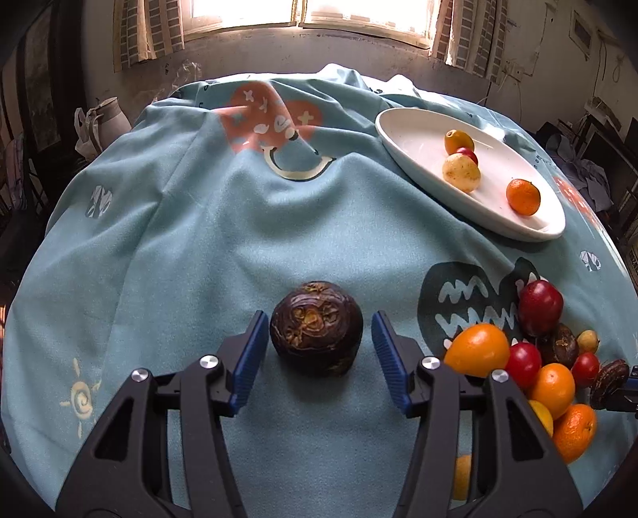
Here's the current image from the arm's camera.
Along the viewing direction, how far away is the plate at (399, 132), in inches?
Approximately 10.2 inches
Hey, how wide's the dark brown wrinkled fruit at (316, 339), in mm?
Approximately 43 millimeters
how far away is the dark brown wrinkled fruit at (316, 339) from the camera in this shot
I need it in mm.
Approximately 100 millimeters
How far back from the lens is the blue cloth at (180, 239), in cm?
Approximately 13.5 centimeters
